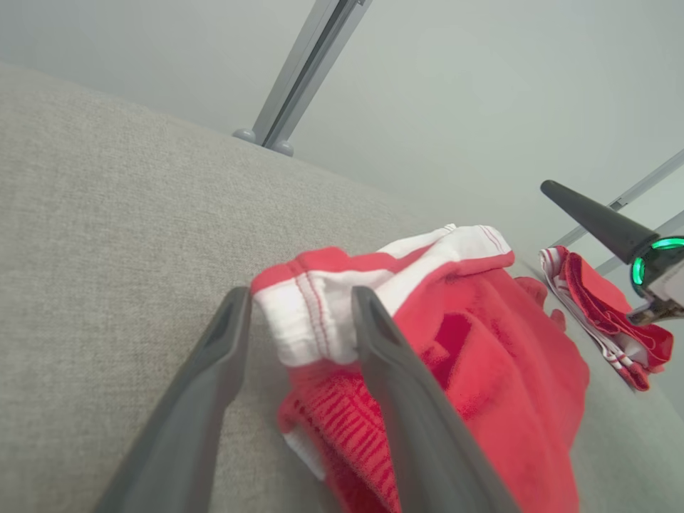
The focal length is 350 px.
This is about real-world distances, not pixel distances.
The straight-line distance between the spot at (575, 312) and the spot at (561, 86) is 49.0 cm.
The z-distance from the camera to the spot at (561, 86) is 69.8 cm.
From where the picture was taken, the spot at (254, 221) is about 18.7 cm away.
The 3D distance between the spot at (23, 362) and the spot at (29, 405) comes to 1.2 cm.
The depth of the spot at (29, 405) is 7.8 cm.
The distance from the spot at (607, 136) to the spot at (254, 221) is 95.6 cm.
